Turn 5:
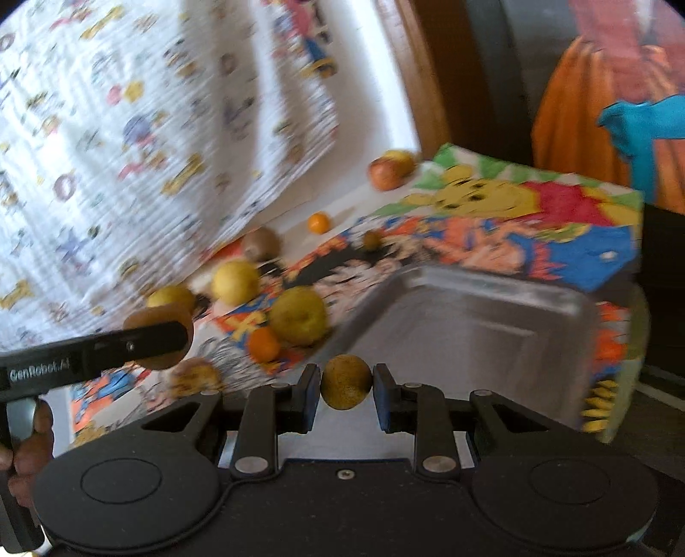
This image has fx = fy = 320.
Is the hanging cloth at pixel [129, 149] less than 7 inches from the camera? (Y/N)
N.
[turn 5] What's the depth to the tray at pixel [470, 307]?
It's about 10.1 inches away.
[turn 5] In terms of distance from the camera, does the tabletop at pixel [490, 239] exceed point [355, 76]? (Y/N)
N.
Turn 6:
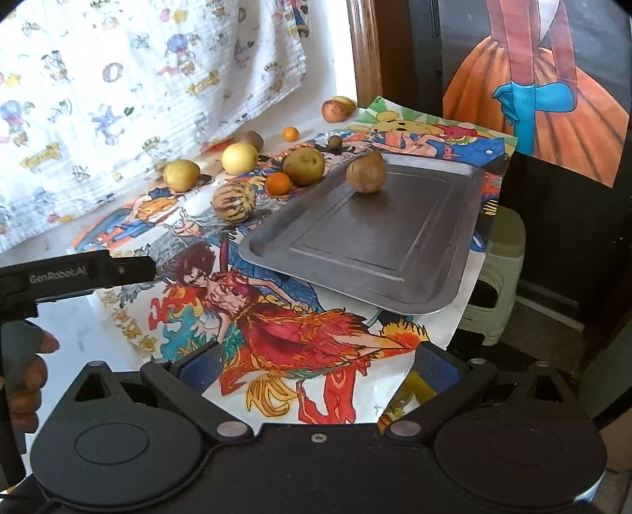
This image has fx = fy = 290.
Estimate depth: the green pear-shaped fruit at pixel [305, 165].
Roughly 14.0 inches from the viewpoint.
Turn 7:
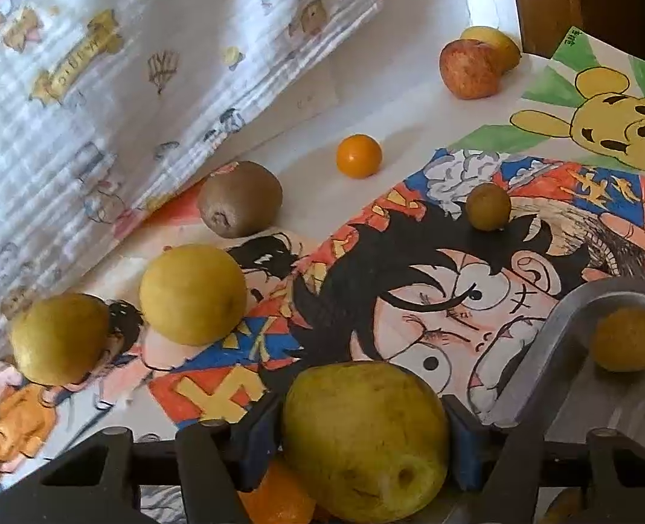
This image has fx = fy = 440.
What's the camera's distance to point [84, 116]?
9.7 inches.
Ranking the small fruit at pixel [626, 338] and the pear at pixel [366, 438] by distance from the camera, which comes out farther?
The small fruit, I'd say.
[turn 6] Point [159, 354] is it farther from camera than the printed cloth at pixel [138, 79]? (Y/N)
N.
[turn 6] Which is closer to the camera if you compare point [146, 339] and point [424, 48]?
The nearer one is point [146, 339].
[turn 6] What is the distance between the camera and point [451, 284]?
About 8.0 inches from the camera.
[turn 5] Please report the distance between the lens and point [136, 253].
The depth is 14.1 inches.
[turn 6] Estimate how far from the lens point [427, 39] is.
Roughly 24.8 inches.
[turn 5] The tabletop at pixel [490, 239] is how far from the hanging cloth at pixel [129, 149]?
roughly 17.4 inches
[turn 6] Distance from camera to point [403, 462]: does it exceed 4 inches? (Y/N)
N.
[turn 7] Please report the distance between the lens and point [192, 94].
The depth is 12.0 inches.
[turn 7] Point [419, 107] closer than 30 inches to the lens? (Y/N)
Y.
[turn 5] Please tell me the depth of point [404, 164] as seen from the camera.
Maybe 21.7 inches.
